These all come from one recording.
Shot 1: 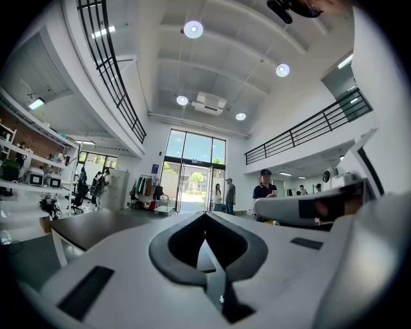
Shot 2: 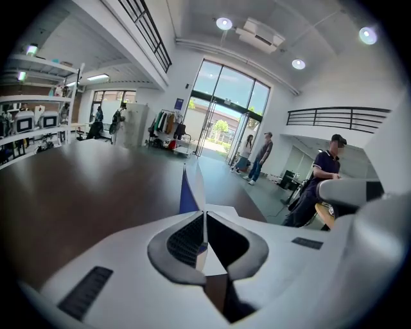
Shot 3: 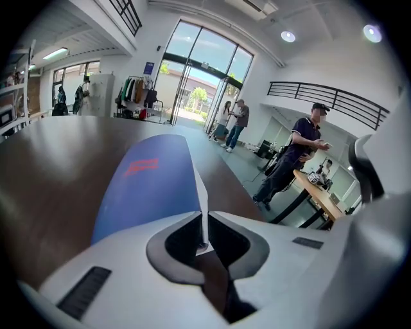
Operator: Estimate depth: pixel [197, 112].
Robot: 12.7 ft
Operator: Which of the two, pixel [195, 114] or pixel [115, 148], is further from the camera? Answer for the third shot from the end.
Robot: pixel [195, 114]
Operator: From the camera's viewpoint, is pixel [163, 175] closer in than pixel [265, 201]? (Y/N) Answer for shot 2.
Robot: Y
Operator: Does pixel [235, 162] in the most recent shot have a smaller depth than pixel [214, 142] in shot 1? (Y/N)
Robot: Y
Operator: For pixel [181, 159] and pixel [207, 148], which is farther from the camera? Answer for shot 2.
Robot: pixel [207, 148]
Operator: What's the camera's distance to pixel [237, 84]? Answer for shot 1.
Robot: 11.8 ft
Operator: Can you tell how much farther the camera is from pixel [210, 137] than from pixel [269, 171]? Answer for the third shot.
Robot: 7.2 ft
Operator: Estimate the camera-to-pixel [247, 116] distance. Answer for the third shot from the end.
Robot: 17.3 ft
